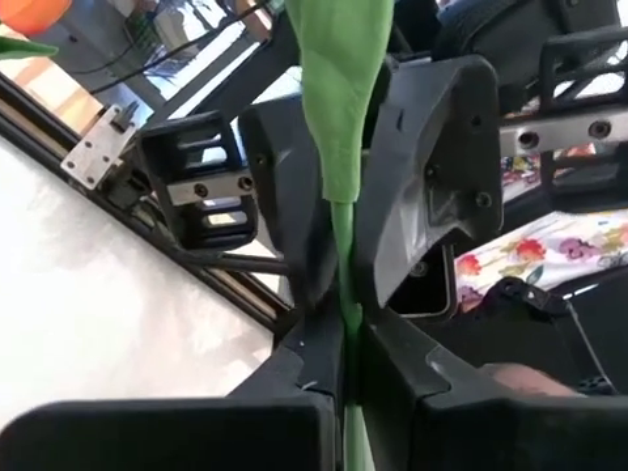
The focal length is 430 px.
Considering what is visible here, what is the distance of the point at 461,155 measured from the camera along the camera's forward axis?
14.3cm

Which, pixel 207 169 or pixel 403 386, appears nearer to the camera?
pixel 403 386

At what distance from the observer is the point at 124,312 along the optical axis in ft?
1.807

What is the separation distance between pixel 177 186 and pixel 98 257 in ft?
1.454

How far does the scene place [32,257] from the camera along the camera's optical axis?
48.1 centimetres

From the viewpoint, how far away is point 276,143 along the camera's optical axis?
0.476 ft

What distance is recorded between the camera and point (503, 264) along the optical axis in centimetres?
239.3

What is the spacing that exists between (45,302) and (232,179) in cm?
41.1

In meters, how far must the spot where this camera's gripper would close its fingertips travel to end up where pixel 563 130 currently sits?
0.106

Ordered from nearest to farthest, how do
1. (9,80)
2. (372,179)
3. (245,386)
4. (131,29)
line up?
(245,386), (372,179), (9,80), (131,29)

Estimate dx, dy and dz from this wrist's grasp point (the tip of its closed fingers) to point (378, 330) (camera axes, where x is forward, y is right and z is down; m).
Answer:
(-0.027, 0.004, -0.002)

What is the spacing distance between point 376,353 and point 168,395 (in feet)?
1.780

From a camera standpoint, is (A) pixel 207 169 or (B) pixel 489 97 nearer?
(B) pixel 489 97

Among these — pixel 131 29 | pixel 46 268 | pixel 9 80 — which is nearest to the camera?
pixel 46 268

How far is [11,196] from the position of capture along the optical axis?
491mm

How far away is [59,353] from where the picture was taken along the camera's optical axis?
0.458 m

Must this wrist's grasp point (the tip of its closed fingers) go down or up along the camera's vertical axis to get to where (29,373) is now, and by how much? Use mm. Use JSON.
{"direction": "down", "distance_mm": 121}

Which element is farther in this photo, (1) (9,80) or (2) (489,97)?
(1) (9,80)

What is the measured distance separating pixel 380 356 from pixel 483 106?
0.319 ft

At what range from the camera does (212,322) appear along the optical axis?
2.211ft

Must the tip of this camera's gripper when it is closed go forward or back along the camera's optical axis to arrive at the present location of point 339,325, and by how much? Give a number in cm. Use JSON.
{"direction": "back", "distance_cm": 2.5}

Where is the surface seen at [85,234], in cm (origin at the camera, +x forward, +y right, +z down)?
(55.4, -30.2, -0.1)

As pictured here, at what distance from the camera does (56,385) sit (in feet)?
1.448

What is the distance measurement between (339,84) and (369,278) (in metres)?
0.042

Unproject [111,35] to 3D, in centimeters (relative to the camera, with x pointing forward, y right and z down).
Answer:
(196.1, -94.4, -93.2)

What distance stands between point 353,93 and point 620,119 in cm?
11.5

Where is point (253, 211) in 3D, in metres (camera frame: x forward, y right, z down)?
(0.189, -0.027, -0.011)
